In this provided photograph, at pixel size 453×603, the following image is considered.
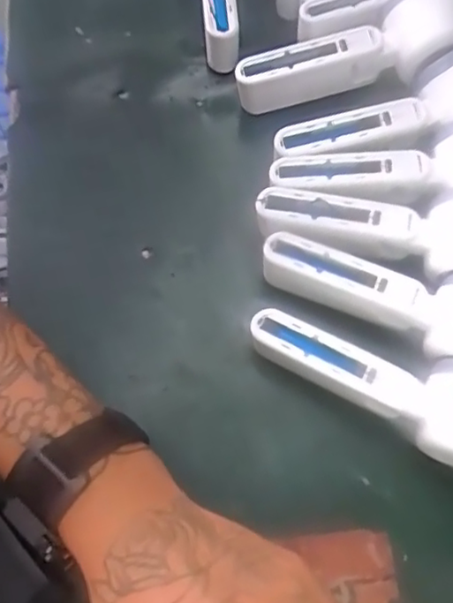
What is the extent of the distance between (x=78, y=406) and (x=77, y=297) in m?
0.11

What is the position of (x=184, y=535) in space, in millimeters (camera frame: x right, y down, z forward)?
(-19, 106, 274)

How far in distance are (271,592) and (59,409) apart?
13.2 centimetres

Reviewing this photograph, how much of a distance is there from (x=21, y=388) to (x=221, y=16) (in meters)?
0.29

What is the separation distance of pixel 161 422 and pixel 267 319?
92 millimetres

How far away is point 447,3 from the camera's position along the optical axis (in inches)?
15.18

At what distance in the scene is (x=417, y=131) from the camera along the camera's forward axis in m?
0.39

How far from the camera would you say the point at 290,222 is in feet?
1.23

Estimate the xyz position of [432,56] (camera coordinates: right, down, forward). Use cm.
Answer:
(13.7, -16.3, 39.1)

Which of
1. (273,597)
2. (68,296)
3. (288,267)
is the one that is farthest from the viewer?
(68,296)

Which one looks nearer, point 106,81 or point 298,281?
point 298,281

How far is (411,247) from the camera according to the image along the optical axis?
0.37 m

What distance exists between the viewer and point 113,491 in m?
0.28

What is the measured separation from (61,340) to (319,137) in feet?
0.70

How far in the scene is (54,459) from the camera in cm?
28.5

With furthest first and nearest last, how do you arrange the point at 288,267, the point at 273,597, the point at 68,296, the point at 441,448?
the point at 68,296 > the point at 288,267 > the point at 441,448 > the point at 273,597

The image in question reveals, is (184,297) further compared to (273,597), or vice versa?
(184,297)

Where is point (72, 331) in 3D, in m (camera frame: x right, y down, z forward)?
(-0.100, 0.019, 0.398)

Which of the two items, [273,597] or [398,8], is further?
[398,8]

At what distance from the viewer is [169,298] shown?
0.40 m

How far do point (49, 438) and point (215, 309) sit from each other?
147 mm

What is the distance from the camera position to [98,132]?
1.430ft

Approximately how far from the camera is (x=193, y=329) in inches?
15.49
